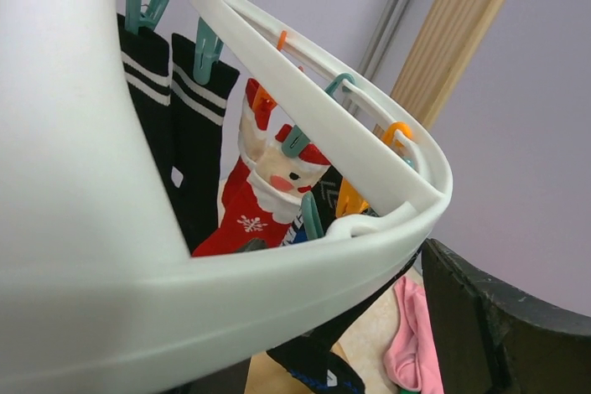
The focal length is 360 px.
Please find the distance between the red Santa sock @ column 255, row 197 and the gripper's fingertips.
17.0 cm.
